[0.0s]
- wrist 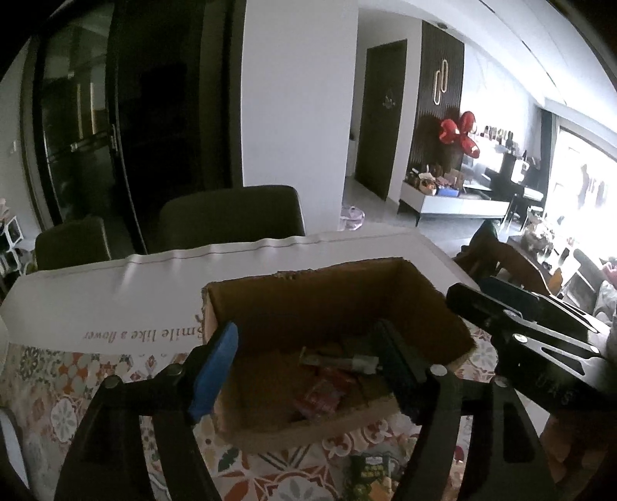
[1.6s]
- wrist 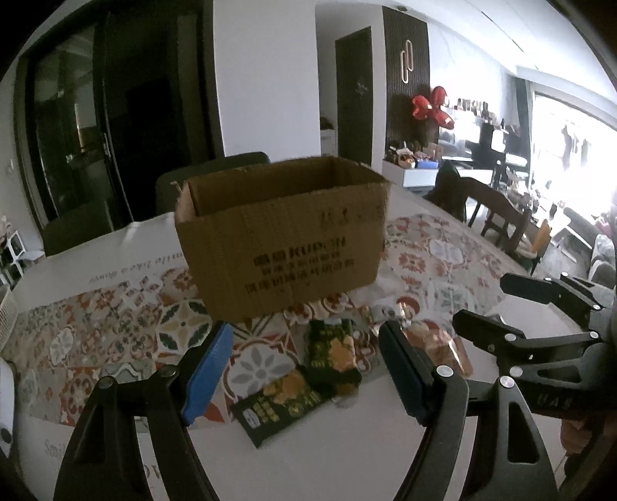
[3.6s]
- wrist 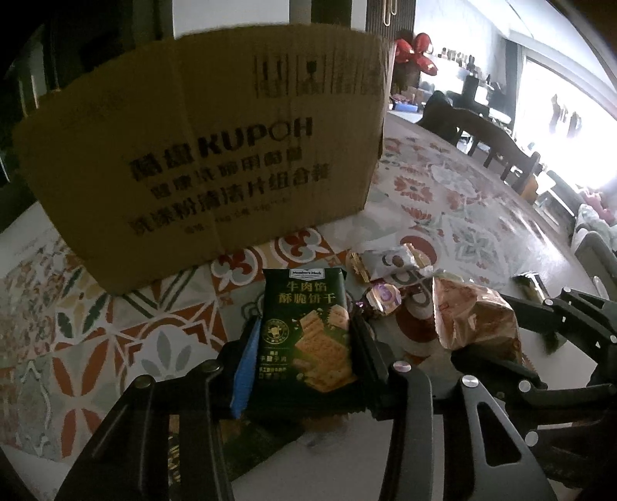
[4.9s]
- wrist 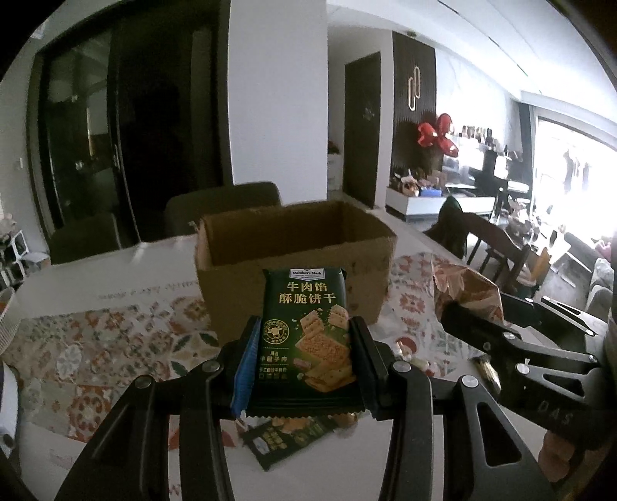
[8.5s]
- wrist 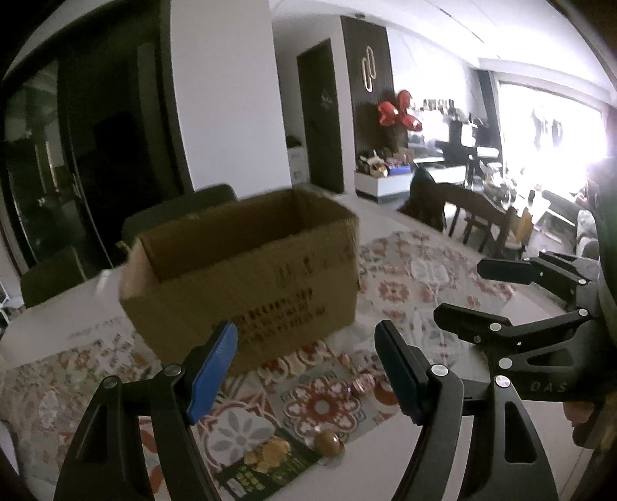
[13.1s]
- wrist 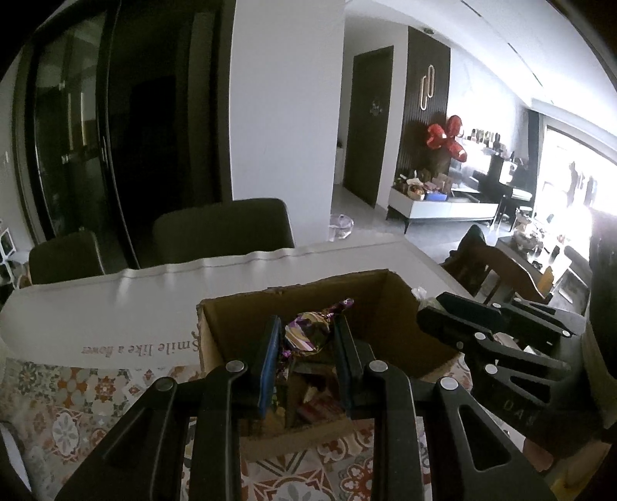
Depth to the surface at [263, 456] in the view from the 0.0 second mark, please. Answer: 0.20 metres.
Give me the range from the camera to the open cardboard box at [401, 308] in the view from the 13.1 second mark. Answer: 0.28 metres.
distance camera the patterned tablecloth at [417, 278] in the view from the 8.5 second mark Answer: 0.36 metres.
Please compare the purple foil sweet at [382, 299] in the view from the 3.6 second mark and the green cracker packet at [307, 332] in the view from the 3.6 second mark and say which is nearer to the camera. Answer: The green cracker packet.
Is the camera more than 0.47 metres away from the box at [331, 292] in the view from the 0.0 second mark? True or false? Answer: False.
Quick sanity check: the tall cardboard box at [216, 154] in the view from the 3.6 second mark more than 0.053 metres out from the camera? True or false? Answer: True.
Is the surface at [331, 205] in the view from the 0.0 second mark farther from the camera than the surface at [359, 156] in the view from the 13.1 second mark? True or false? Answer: False.
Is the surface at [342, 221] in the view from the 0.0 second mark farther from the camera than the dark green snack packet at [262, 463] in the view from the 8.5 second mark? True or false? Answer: True.
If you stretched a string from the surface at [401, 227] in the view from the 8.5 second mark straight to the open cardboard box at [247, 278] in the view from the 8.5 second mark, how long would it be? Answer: 0.43 metres.
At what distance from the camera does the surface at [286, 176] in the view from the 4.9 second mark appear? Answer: 1.39 metres.
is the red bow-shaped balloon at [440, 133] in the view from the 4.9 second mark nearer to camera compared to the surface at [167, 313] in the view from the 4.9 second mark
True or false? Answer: False.
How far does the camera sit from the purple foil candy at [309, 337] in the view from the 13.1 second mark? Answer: 0.11 metres.
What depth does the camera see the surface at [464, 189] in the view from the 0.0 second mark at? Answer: 2.30 metres.
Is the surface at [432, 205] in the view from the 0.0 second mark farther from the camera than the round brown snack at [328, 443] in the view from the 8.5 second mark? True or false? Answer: True.
